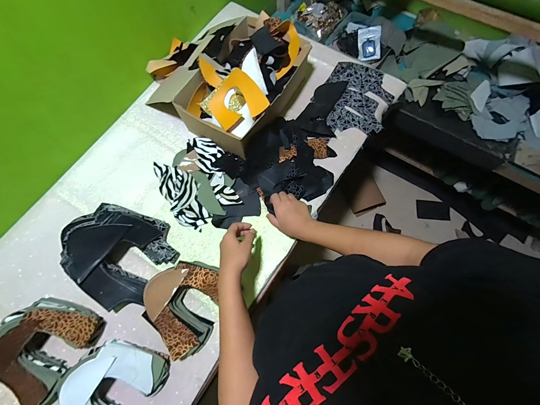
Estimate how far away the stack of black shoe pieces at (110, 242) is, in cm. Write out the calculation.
Endpoints: (62, 229), (143, 290)
Real size ≈ 22.1 cm
Size in the image = √((143 - 62)² + (290 - 229)²) = 101 px
Focal length ≈ 250 px
Depth = focal length · real size / size in the image = 250 · 22.1 / 101 = 54.7 cm
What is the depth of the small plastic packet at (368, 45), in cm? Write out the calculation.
Endpoints: (369, 26), (369, 60)
Real size ≈ 11.1 cm
Size in the image = 60 - 26 = 34 px
Depth = focal length · real size / size in the image = 250 · 11.1 / 34 = 81.6 cm
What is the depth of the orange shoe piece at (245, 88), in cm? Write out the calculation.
Endpoints: (214, 116), (256, 83)
Real size ≈ 12.4 cm
Size in the image = √((256 - 214)² + (116 - 83)²) = 53 px
Depth = focal length · real size / size in the image = 250 · 12.4 / 53 = 58.5 cm
